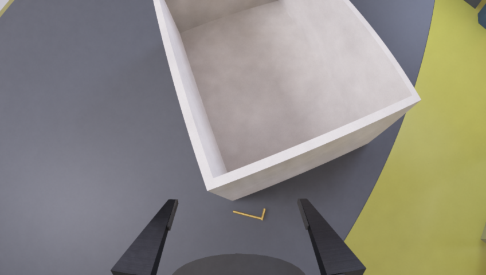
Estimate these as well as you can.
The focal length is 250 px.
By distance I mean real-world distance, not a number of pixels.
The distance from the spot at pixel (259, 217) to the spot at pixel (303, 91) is 169 mm.
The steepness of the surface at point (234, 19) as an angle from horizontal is 0°.
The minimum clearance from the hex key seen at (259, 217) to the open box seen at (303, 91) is 11 mm.
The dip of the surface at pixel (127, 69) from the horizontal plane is 0°.
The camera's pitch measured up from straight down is 18°.
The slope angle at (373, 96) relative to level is 90°.
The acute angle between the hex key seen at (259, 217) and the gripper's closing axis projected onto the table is 15°.
